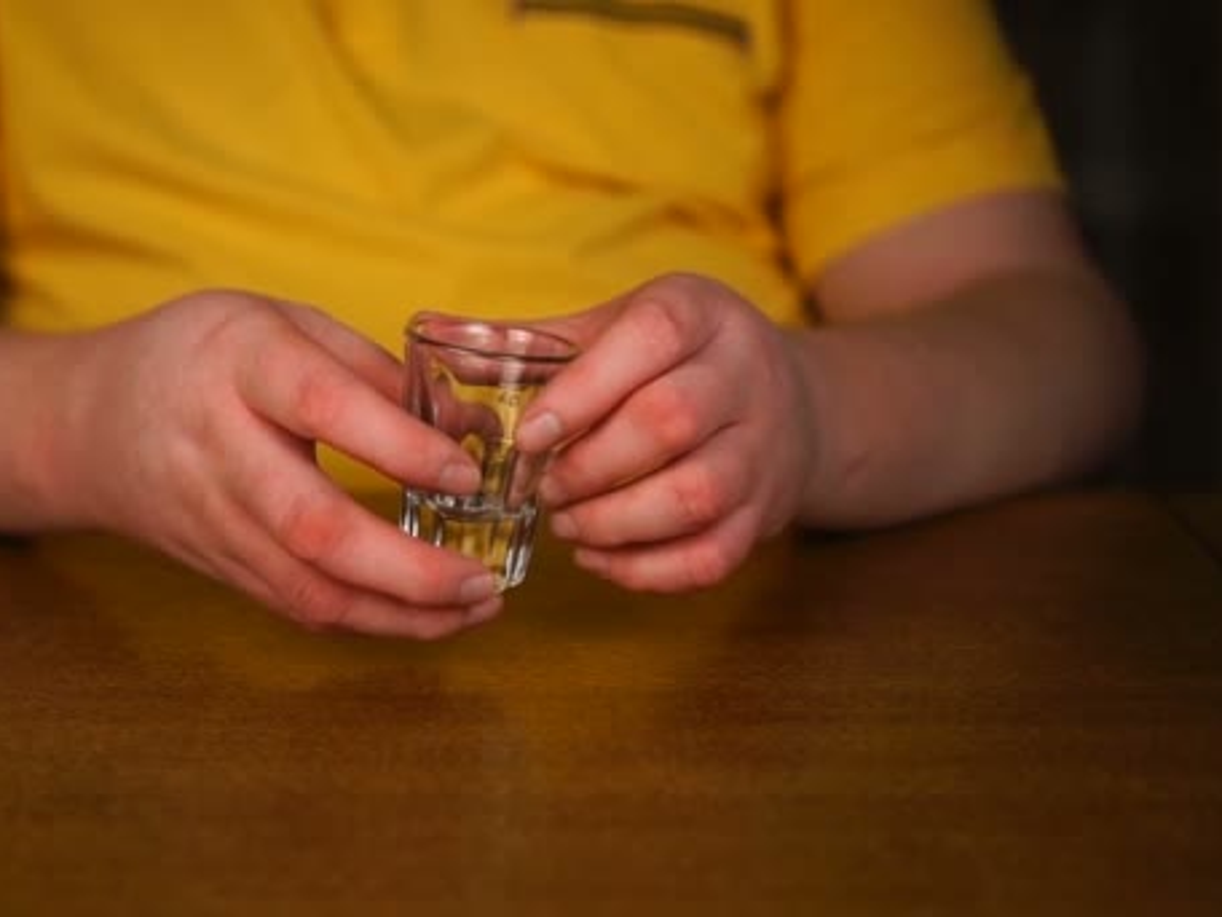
Based on the photo, the length of the shot glass is estimated at six centimetres.
The shot glass lies at roughly sixty-four centimetres from the camera.
